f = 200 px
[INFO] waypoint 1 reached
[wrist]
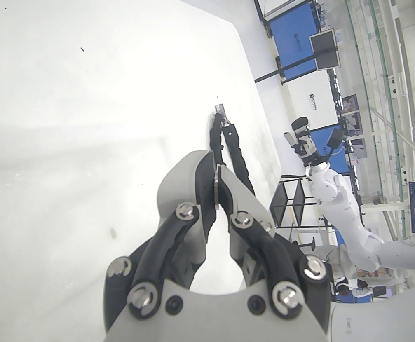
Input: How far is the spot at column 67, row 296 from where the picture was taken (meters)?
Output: About 0.17 metres.
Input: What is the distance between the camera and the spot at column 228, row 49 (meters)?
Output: About 0.60 metres.
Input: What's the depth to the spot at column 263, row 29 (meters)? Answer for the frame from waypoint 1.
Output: About 3.86 metres.
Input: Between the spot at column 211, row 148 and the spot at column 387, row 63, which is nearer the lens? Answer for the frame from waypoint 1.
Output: The spot at column 211, row 148.
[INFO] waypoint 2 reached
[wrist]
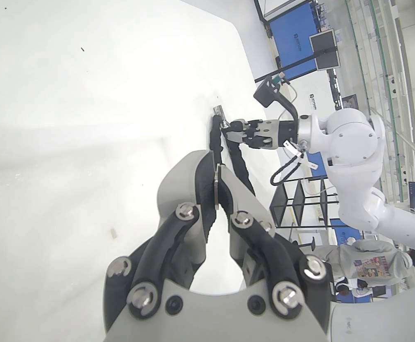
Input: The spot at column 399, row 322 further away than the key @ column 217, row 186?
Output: Yep.
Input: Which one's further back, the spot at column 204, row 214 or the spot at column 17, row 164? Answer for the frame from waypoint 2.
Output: The spot at column 17, row 164.
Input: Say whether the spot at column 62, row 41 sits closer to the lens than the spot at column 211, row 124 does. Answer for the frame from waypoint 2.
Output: Yep.
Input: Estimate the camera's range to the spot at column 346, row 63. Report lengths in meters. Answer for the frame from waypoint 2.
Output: About 4.18 metres.
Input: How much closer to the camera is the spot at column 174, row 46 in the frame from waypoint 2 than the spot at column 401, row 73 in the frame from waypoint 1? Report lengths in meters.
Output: 3.36 metres.
